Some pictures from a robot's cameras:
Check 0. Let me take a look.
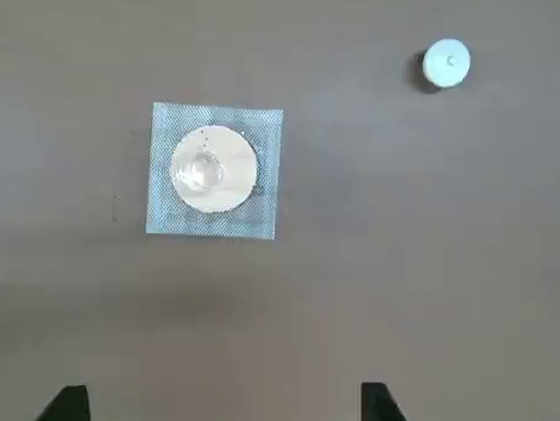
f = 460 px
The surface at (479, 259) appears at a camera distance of 58 cm.
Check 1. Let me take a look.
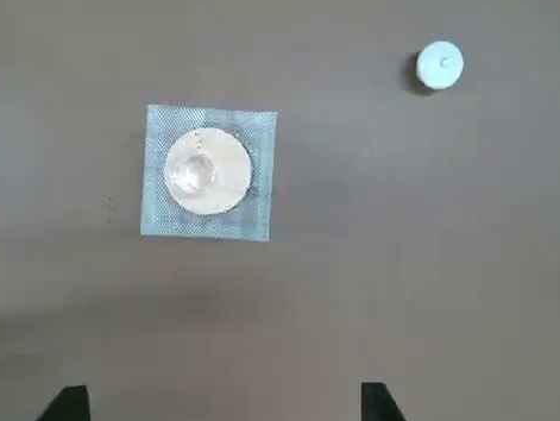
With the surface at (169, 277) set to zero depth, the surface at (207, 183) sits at -14 cm.
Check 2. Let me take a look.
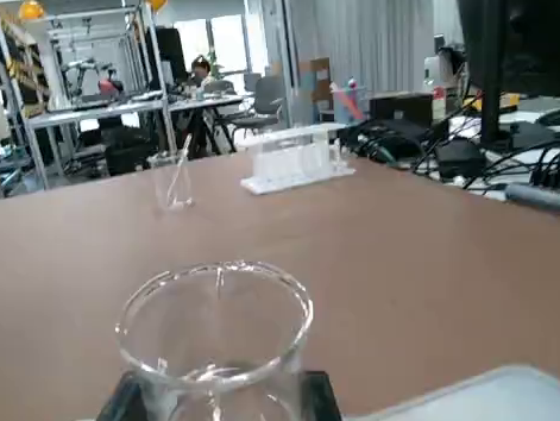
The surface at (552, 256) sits 51 cm from the camera.
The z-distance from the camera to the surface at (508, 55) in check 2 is 110 cm.
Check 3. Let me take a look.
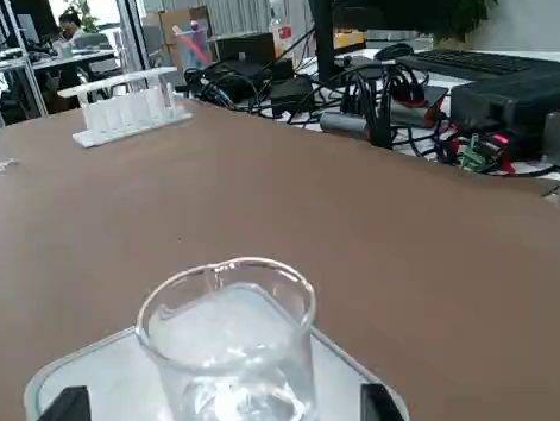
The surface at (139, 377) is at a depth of 22 cm.
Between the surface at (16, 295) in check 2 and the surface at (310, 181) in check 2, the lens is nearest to the surface at (16, 295) in check 2.
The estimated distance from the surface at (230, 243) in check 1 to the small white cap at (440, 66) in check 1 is 32 cm.
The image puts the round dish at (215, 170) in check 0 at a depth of 43 cm.
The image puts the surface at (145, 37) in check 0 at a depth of 55 cm.
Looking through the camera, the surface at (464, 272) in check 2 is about 50 cm away.
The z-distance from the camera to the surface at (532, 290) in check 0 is 59 cm.
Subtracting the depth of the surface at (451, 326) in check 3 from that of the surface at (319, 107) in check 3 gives 58 cm.
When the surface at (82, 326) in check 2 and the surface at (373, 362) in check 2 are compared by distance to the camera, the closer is the surface at (373, 362) in check 2.
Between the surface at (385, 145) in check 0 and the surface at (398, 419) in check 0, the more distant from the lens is the surface at (385, 145) in check 0.
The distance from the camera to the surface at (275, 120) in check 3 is 83 cm.
